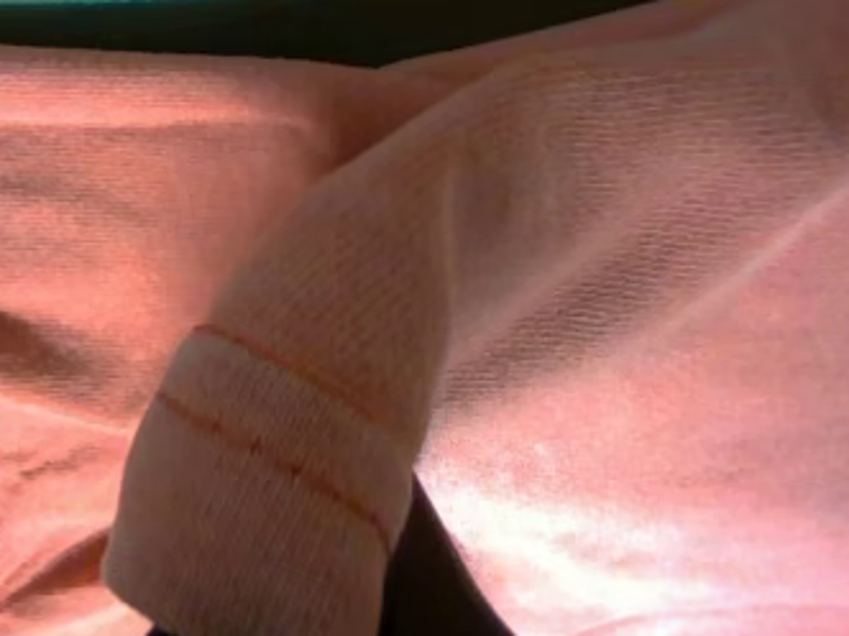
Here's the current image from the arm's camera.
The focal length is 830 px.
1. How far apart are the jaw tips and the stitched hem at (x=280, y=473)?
2.1 centimeters
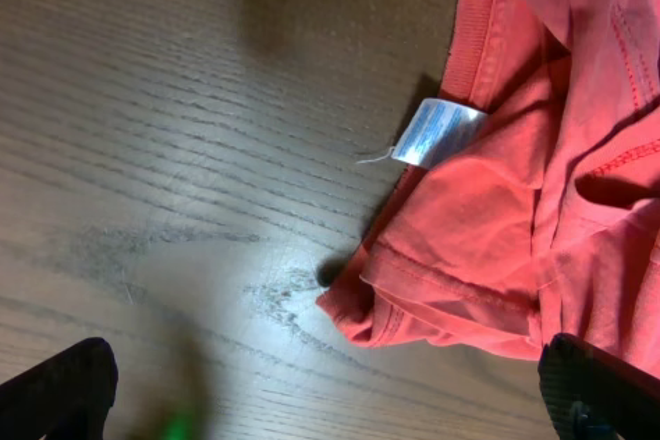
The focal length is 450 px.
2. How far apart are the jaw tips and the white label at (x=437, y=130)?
13.2 centimeters
